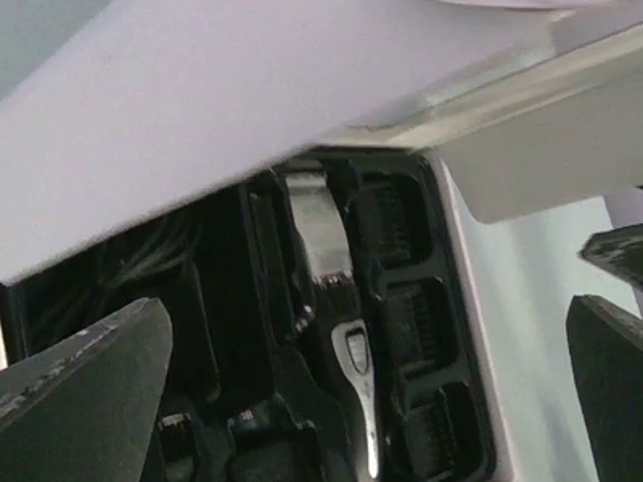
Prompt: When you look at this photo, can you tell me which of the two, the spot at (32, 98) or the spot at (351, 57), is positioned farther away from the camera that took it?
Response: The spot at (32, 98) lies farther out.

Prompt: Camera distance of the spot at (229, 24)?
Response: Maybe 15.8 cm.

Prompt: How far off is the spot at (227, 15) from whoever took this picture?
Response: It's about 15.7 cm away.

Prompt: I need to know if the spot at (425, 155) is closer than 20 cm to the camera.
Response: no

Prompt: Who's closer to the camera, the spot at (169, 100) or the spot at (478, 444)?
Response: I'd say the spot at (169, 100).

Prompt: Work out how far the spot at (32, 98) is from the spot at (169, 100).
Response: I'd say 5.5 cm.

